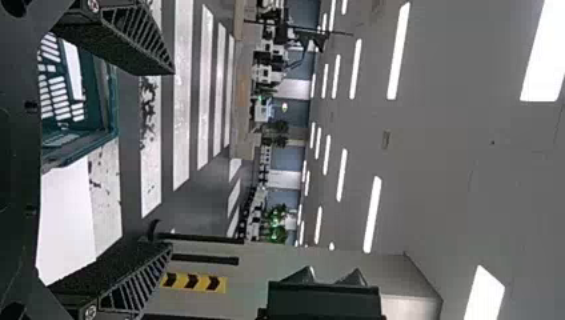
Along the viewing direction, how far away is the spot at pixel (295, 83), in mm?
14087 millimeters
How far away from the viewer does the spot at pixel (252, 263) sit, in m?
2.855 meters
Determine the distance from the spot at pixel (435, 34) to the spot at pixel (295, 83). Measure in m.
11.331 meters
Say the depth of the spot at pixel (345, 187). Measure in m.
6.272 meters
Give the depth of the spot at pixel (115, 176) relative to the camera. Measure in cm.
207.9 centimeters
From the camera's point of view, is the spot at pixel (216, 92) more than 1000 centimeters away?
no
